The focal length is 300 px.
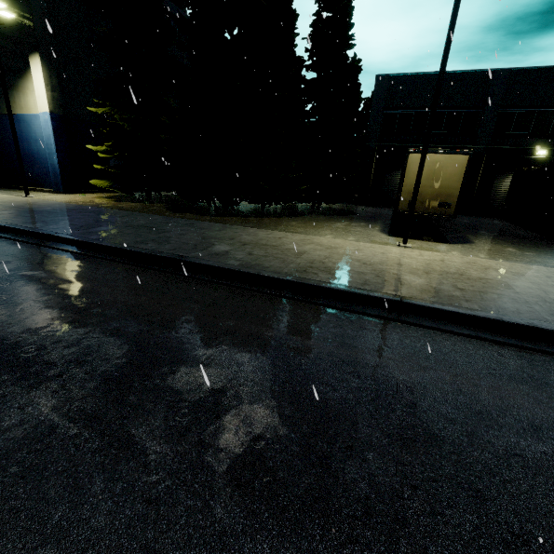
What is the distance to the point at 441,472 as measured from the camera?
2.75 m

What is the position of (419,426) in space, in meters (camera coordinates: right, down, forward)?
(1.54, 1.63, 3.25)

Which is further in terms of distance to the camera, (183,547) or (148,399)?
(148,399)

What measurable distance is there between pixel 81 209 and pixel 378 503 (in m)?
16.7

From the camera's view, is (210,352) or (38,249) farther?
(38,249)

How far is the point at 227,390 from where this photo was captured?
140 inches

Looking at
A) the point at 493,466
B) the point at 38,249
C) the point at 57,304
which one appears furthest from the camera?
the point at 38,249

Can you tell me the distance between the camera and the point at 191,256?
7.90 meters

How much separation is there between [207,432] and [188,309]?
2.89 meters

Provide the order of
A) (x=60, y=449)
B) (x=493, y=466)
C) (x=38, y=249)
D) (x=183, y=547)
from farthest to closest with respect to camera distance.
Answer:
1. (x=38, y=249)
2. (x=493, y=466)
3. (x=60, y=449)
4. (x=183, y=547)

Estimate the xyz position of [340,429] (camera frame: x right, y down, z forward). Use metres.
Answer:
(0.66, 1.61, 3.13)

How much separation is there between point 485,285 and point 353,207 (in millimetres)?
19378

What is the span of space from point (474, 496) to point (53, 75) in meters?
27.9

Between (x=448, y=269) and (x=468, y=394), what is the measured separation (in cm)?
532

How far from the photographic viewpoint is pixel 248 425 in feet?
10.1

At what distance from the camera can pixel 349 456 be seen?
2.83m

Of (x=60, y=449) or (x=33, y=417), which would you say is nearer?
(x=60, y=449)

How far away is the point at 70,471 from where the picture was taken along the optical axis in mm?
2475

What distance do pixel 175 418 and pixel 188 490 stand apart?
2.66ft

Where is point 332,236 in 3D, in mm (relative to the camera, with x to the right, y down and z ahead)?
(2317, -1665, 12538)

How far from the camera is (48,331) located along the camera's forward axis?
450cm

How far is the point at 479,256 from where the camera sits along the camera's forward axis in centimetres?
1084

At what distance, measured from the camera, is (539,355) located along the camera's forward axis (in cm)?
485
